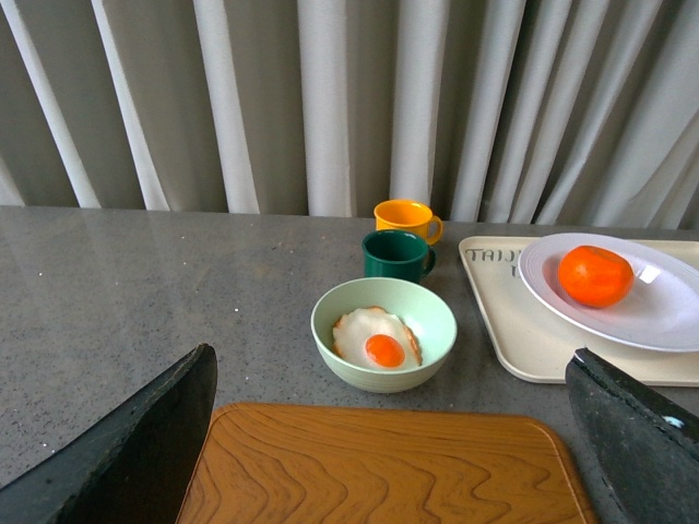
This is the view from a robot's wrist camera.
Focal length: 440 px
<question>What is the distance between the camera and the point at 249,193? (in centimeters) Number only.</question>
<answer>67.9</answer>
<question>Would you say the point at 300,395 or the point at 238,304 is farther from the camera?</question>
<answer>point at 238,304</answer>
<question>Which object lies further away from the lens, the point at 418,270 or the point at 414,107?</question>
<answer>point at 414,107</answer>
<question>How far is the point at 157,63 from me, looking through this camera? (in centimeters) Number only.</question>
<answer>58.7</answer>
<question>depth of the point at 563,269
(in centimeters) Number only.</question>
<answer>49.8</answer>
